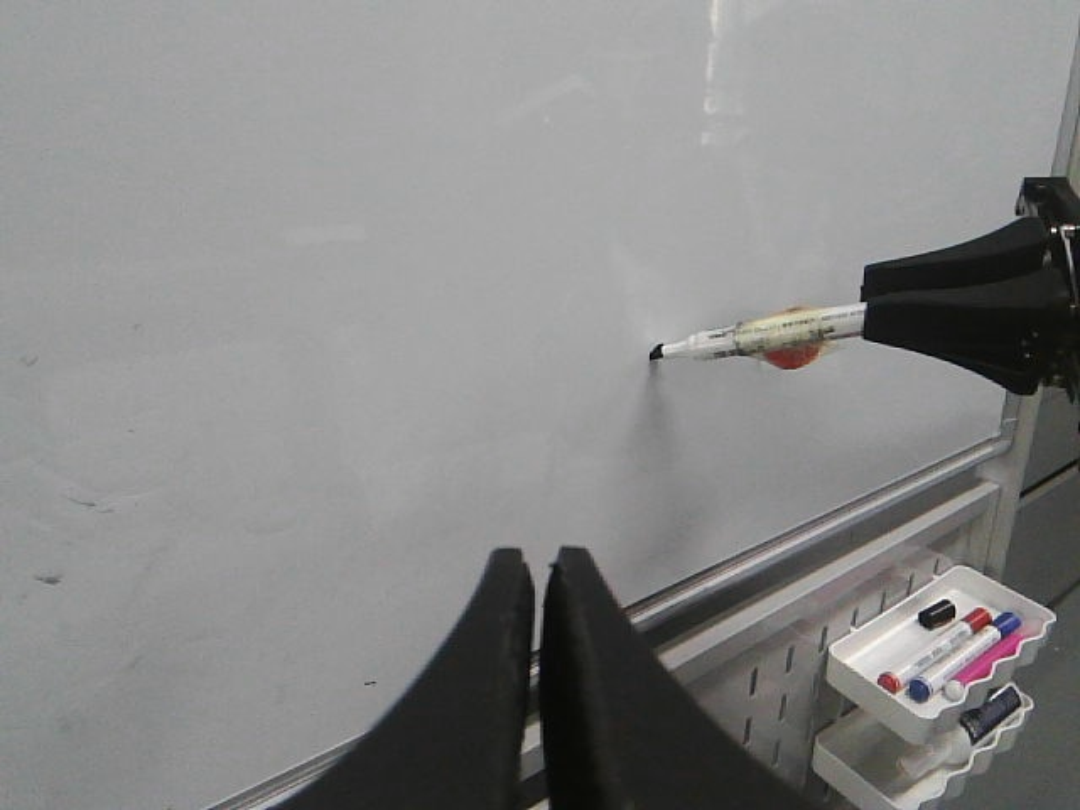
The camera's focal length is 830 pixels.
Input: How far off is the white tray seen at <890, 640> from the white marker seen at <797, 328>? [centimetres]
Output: around 40.7 centimetres
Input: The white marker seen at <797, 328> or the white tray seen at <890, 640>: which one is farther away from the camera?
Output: the white tray
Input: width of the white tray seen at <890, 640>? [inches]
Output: around 4.0 inches
